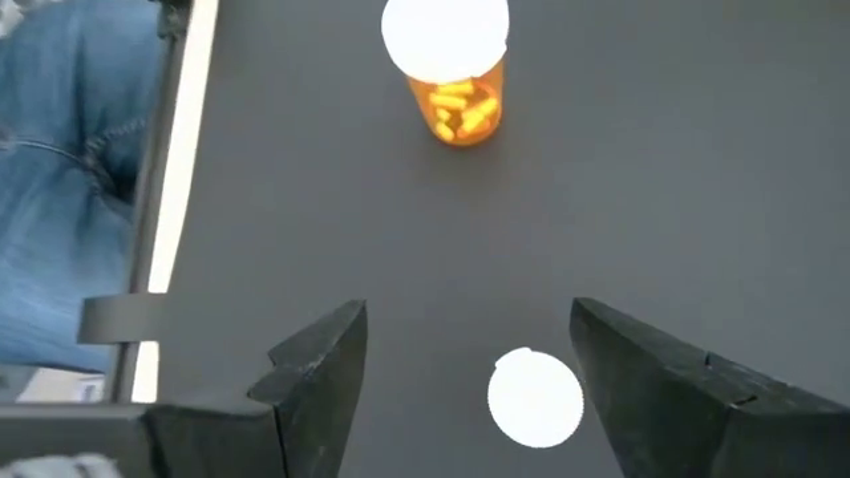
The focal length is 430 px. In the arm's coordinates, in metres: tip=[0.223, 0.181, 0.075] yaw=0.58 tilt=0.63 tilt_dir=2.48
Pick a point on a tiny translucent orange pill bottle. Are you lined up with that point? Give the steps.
Tiny translucent orange pill bottle: at (444, 33)
Spot straight below the gripper: (496, 326)
Gap right in the image ≈ -0.010 m
Gap up in the image ≈ 0.102 m
Image right, in the arm's axes = (cos(yaw), sin(yaw)) = (cos(0.58), sin(0.58)) = (0.836, 0.548)
Image up, in the arm's axes = (-sin(yaw), cos(yaw)) = (-0.548, 0.836)
Move = gap right * image right + gap up * image up = -0.010 * (0.836, 0.548) + 0.102 * (-0.548, 0.836) = (-0.064, 0.080) m
Target = tip + move = (0.223, 0.181) + (-0.064, 0.080) = (0.159, 0.261) m
Length of the move = sqrt((-0.064)^2 + 0.080^2) = 0.102 m
Lined up (within 0.02 m)? 0.102 >= 0.02, so no
